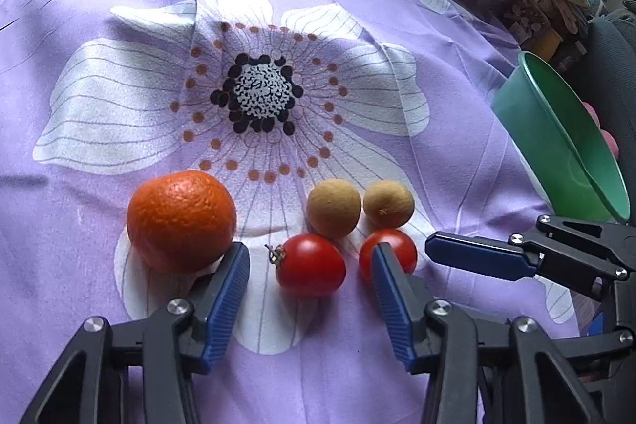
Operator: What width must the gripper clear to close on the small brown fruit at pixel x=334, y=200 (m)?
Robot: 0.025 m
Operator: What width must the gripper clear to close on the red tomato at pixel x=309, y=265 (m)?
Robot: 0.028 m
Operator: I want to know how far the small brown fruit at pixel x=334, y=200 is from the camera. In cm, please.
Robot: 13.3 cm
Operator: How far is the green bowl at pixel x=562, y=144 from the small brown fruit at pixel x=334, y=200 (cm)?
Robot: 17.7 cm
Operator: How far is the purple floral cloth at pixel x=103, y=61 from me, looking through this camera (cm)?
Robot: 11.5 cm
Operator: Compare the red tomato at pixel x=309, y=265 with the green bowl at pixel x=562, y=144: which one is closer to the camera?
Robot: the red tomato
